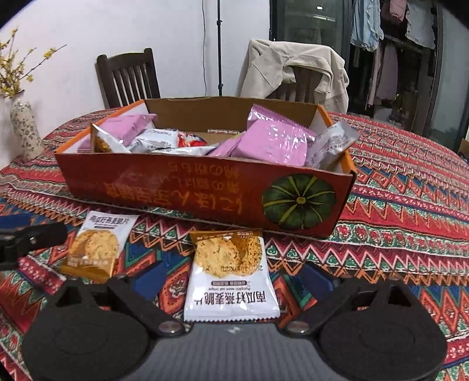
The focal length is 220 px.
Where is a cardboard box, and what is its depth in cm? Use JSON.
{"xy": [300, 200], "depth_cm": 16.4}
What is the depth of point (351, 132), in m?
0.163
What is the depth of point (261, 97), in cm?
96.5
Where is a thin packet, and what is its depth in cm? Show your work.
Position in the image: (230, 286)
Edges: (190, 276), (268, 275)
Apparent size = sqrt((268 - 190)^2 + (276 - 275)^2) = 78 px
Actual size ≈ 5.7 cm
Depth = focal length * actual size / apparent size = 220 * 5.7 / 78 = 16.1 cm
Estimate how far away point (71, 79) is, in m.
0.509
